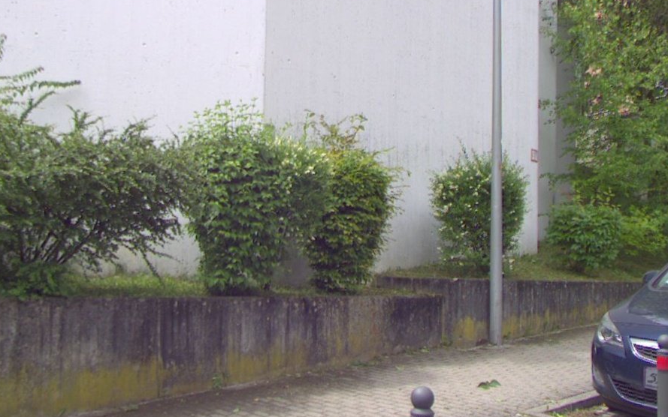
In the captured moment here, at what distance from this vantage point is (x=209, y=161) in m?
6.61

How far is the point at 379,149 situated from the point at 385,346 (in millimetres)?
2062

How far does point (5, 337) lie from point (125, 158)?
152 cm

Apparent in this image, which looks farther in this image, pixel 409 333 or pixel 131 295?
pixel 409 333

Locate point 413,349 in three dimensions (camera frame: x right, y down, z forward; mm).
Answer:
(883, 1532, 8545)

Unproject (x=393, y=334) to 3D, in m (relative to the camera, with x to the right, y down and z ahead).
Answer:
(0.64, 1.34, 8.34)

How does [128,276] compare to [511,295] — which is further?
[511,295]

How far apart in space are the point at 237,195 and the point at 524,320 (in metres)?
4.97

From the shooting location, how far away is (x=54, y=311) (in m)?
5.31

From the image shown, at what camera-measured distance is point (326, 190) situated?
7.72m

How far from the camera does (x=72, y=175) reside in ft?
17.4

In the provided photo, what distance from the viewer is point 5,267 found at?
17.8 feet

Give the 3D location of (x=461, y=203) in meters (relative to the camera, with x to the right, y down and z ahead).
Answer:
(1.58, -0.05, 9.63)

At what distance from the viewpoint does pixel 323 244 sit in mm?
7937

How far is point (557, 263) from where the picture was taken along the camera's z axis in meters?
12.8

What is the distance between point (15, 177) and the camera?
5.09 metres

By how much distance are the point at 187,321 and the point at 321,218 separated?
2.38 metres

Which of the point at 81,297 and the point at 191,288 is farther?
the point at 191,288

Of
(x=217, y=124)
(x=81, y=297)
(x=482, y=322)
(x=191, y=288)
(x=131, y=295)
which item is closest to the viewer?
(x=81, y=297)

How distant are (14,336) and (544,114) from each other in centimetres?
1407

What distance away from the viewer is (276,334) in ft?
23.0

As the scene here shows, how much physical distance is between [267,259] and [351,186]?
1455 mm

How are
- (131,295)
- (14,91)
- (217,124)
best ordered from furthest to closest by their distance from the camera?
(217,124) → (14,91) → (131,295)
